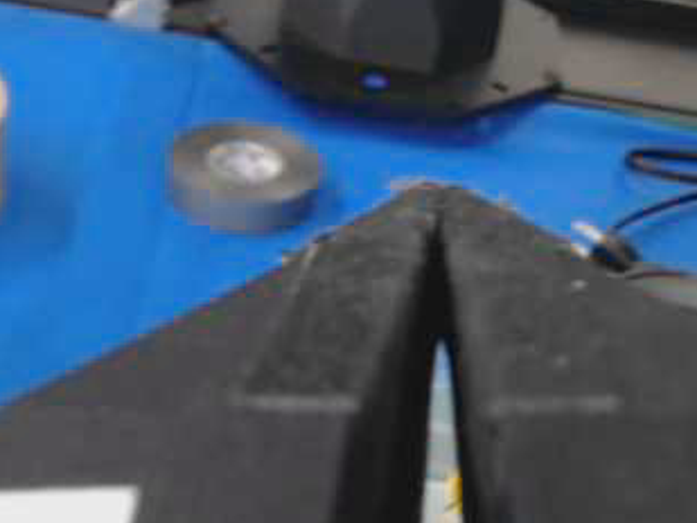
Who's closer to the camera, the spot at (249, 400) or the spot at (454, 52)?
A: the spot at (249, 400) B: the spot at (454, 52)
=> A
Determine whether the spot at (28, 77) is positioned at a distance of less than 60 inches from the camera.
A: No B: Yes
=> B
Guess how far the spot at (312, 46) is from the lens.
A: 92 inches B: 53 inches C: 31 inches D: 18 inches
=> C
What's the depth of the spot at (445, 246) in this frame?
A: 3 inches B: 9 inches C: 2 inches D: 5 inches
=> D
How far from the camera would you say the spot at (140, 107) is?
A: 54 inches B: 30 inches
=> B
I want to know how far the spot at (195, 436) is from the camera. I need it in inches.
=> 3 inches
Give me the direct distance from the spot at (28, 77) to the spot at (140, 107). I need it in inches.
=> 3 inches
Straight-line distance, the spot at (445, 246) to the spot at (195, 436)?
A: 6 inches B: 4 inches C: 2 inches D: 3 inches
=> C
